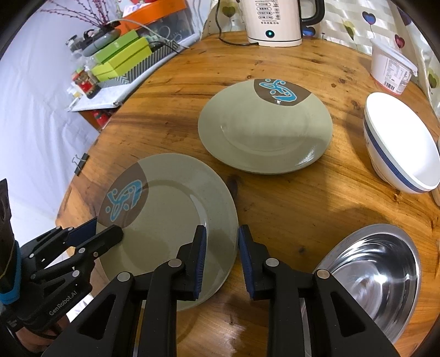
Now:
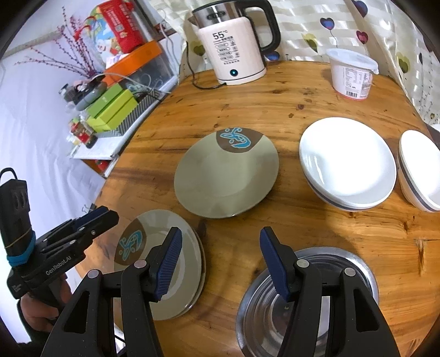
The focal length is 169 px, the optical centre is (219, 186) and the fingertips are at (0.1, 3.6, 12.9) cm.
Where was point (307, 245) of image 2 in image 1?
[358, 223]
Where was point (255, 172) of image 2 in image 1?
[302, 130]
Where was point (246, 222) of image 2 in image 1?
[291, 185]
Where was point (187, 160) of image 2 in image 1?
[215, 105]
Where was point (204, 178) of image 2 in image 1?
[237, 125]
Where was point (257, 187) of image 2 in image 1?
[306, 147]
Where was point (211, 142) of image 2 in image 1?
[248, 89]
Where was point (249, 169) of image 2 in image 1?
[295, 126]
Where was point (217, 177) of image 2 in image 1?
[254, 127]
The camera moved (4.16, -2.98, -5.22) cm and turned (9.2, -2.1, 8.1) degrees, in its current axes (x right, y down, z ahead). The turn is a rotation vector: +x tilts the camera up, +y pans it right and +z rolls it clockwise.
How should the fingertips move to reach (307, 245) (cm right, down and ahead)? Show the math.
Same point in image 1: (358, 223)
Lens distortion: too large to triangulate
Depth ≈ 15.6 cm
Right of the camera ≈ 9.4 cm
Down from the camera ≈ 6.3 cm
Offset = (right, down, depth) - fingertips = (9.4, 6.3, 15.6) - (0.1, 3.6, 12.9) = (9.3, 2.7, 2.7) cm
Would closing now pinch that exact spot? no
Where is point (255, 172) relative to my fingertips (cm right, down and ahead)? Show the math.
Same point in image 1: (302, 130)
Lens distortion: too large to triangulate
Depth ≈ 21.4 cm
Right of the camera = (x - centre x) · depth / focal length = (255 - 219) · 21.4 / 169 = 4.6 cm
Down from the camera = (y - centre y) · depth / focal length = (172 - 186) · 21.4 / 169 = -1.8 cm
Offset = (right, down, depth) - fingertips = (4.6, -1.8, 21.4) - (0.1, 3.6, 12.9) = (4.5, -5.4, 8.5) cm
Would closing now pinch that exact spot? no
